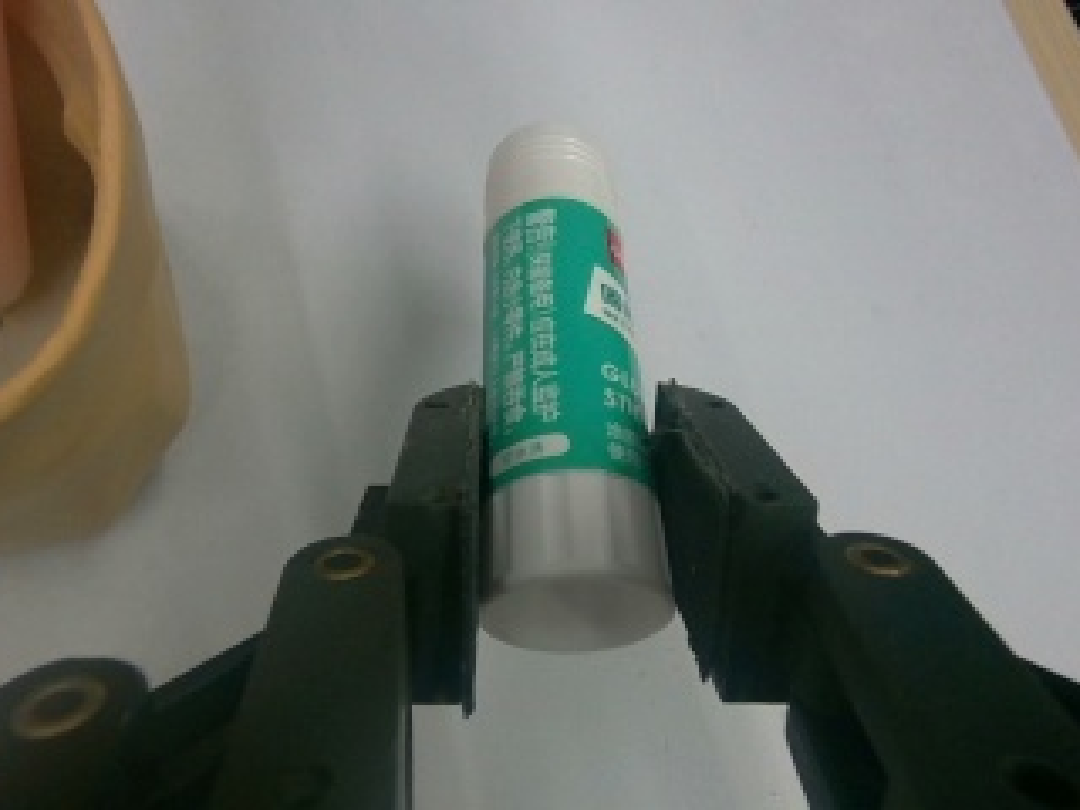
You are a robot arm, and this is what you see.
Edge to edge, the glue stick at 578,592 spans 19 mm.
